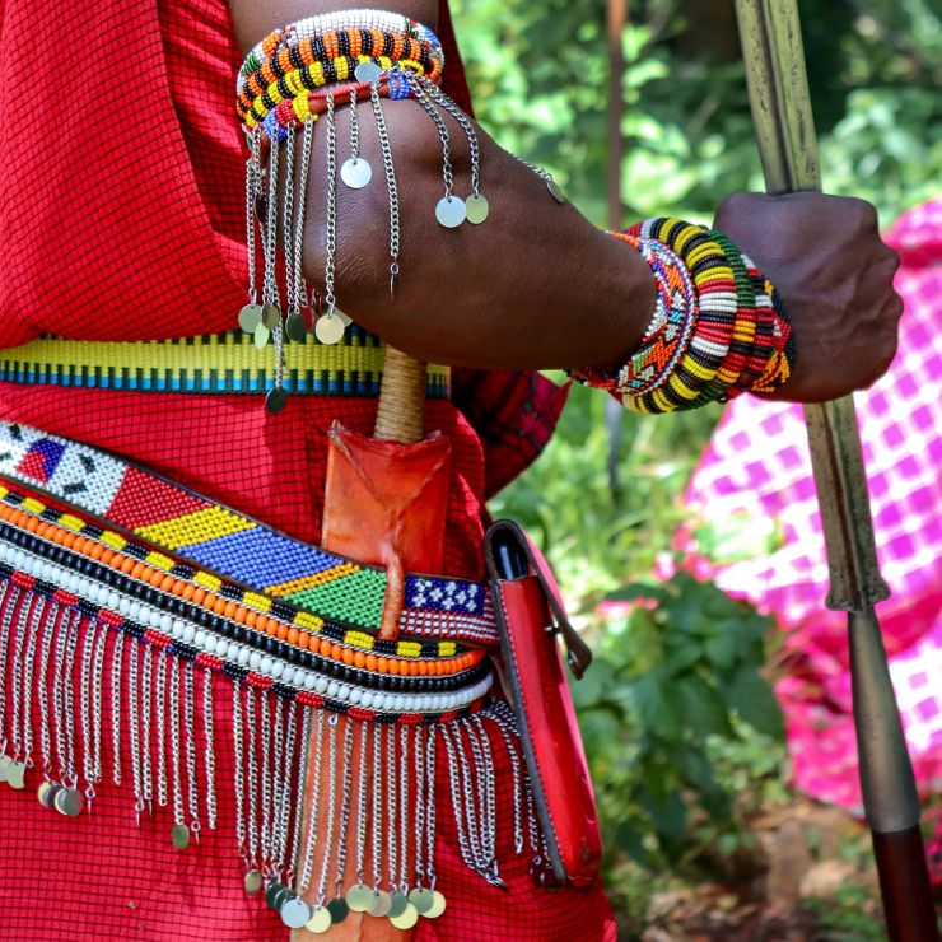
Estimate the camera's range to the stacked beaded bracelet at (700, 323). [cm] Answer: 114.3 centimeters or so.
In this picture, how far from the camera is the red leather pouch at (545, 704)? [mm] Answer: About 1222 millimeters from the camera.
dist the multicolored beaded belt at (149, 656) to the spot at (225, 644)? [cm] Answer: Just about 4.1 centimeters.
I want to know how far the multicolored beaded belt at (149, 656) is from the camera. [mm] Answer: Roughly 1179 millimeters.
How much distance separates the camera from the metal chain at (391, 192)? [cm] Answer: I'd say 104.5 centimeters.
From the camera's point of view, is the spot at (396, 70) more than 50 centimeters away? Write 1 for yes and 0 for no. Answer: 1
